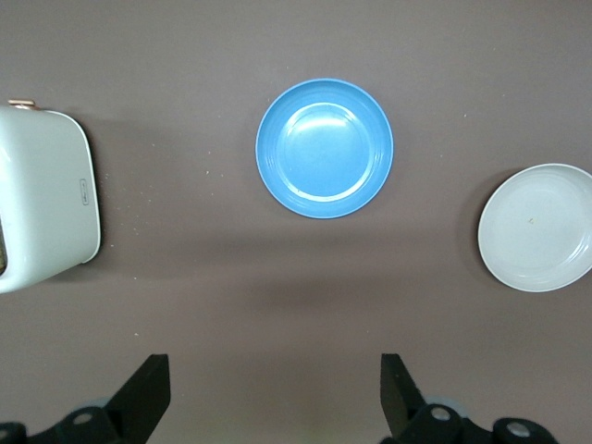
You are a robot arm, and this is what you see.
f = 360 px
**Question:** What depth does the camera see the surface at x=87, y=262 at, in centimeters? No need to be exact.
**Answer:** I'd estimate 58 centimeters.

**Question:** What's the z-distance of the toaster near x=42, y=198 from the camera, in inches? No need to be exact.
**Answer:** About 17 inches from the camera.

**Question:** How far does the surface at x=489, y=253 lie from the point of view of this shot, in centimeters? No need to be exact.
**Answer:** It's 55 centimeters away.

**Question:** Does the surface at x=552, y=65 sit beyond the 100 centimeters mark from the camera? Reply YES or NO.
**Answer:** NO

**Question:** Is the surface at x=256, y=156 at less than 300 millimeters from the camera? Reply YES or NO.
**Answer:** NO

